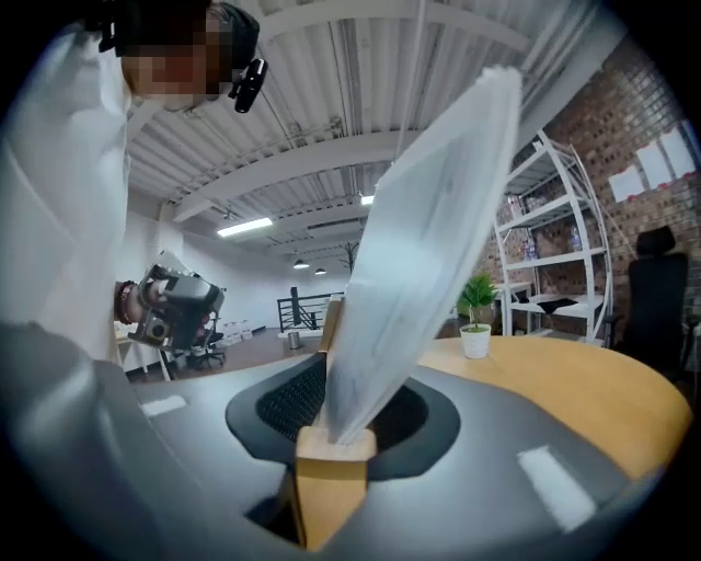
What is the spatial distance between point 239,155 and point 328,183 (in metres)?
1.742

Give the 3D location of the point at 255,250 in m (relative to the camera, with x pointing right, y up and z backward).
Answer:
(-2.985, 0.714, -4.910)

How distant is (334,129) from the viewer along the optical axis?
6.268ft

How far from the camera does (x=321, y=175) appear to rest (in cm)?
289.1

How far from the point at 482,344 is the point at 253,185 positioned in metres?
3.102

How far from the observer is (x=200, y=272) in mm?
3267

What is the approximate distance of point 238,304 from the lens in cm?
420.8

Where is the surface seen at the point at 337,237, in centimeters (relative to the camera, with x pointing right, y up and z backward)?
(-30.8, 102.8, -474.0)

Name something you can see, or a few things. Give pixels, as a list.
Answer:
- small wooden block (330, 488)

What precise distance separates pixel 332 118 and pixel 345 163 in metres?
0.660

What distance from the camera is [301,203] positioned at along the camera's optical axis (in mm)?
3756

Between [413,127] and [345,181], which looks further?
[345,181]

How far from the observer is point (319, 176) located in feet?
9.558

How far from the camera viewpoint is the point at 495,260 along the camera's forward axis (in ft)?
8.167

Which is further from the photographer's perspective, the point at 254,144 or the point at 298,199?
the point at 298,199

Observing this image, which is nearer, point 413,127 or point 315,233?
point 413,127

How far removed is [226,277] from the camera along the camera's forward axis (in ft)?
13.055

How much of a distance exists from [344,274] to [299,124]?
365.0 centimetres
